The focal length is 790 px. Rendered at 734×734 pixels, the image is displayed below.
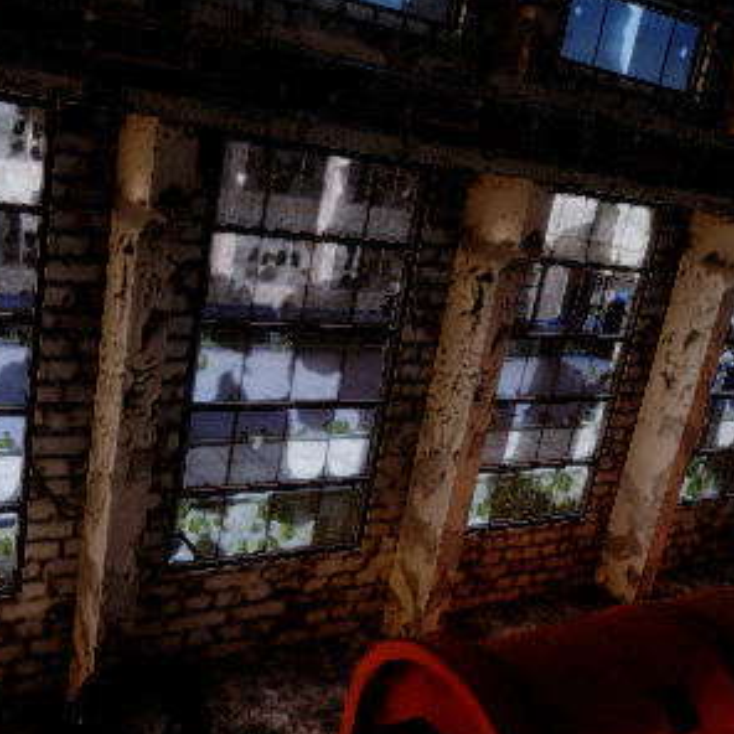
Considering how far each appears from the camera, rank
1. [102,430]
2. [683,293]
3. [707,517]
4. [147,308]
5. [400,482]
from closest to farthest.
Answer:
[147,308], [102,430], [400,482], [683,293], [707,517]

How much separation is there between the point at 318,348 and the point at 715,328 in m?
19.1

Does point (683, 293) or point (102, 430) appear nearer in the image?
point (102, 430)

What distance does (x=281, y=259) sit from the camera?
4285 cm

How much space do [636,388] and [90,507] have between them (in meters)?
8.84

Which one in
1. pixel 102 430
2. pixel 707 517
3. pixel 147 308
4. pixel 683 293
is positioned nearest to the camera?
pixel 147 308

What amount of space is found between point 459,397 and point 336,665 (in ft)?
12.7

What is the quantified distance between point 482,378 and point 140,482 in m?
4.45

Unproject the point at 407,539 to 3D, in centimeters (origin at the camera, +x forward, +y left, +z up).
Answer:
(1105, -49, -238)

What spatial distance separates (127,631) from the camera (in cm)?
817

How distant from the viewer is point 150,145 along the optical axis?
677 centimetres

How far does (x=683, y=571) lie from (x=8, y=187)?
71.8ft

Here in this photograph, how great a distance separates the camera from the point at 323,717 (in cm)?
943

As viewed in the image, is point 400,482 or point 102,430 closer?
point 102,430

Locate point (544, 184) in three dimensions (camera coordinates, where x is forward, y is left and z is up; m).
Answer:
(9.40, -1.97, 2.09)

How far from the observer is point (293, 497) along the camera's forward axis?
16345 millimetres

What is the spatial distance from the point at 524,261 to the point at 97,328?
4.98m

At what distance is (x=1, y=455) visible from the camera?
15.6 m

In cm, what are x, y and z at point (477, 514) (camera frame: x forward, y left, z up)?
(1742, -225, -317)

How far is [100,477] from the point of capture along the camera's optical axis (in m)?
7.90

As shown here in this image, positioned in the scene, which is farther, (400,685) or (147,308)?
(400,685)

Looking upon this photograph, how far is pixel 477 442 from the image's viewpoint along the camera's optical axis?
407 inches

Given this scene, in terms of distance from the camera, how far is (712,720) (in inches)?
318
